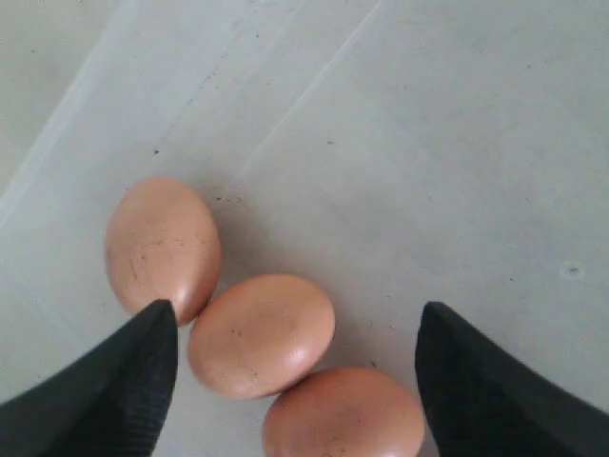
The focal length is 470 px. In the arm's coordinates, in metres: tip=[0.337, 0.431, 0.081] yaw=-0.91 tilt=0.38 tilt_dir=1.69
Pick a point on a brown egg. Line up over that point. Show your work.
Brown egg: at (164, 252)
Going straight down, the gripper lands at: (355, 267)
Error right in the image ~ -0.059 m
Error up in the image ~ 0.010 m
Image right, in the arm's axes = (cos(yaw), sin(yaw)) = (cos(-0.91), sin(-0.91)) = (0.614, -0.790)
Image up, in the arm's axes = (-sin(yaw), cos(yaw)) = (0.790, 0.614)
Move = error right * image right + error up * image up = -0.059 * (0.614, -0.790) + 0.010 * (0.790, 0.614) = (-0.028, 0.053) m
New position = tip + move = (0.337, 0.431) + (-0.028, 0.053) = (0.309, 0.484) m
Length of the move = sqrt((-0.028)**2 + 0.053**2) = 0.060 m
Lined up to begin with (within 0.02 m)? 0.060 >= 0.02, so no
